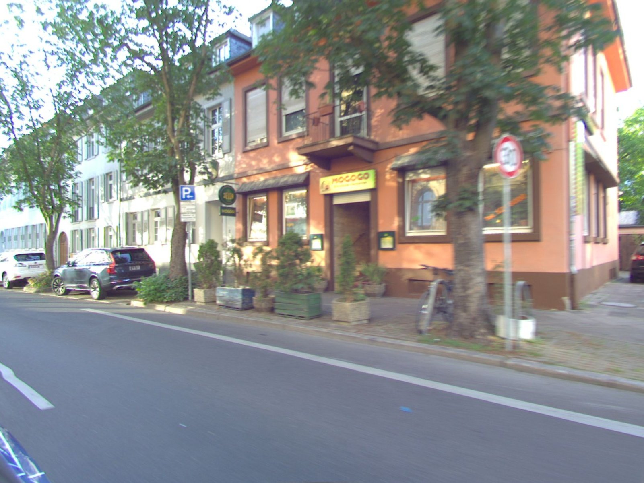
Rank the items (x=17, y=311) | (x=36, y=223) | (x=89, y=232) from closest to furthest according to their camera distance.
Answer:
(x=17, y=311) → (x=89, y=232) → (x=36, y=223)

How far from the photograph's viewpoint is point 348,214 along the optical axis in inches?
522

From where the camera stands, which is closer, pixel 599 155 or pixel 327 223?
pixel 599 155

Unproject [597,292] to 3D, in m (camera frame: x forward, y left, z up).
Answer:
(10.84, -7.43, -1.33)

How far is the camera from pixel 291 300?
28.1 ft

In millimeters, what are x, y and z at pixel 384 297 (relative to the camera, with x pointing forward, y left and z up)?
(10864, -1692, -1478)

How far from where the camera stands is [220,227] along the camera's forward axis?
17901 mm

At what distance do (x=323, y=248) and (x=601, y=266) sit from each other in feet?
28.2

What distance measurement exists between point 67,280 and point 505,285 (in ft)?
49.0

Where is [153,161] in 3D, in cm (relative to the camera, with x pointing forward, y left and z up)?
(1070, 450, 208)

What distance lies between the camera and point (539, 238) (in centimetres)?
872

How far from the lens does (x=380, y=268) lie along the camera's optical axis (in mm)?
11126

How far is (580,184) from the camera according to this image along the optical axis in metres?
8.76

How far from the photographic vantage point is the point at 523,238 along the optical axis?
889cm

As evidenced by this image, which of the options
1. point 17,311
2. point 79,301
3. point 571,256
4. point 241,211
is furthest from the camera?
point 241,211

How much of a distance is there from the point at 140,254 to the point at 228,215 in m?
3.58

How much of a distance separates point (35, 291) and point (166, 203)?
6.38 meters

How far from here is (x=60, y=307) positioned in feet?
37.2

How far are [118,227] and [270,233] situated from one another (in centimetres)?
1268

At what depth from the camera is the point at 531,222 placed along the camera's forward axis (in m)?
9.05

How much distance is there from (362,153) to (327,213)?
230cm

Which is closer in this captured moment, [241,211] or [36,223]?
[241,211]

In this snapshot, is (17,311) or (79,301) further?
(79,301)
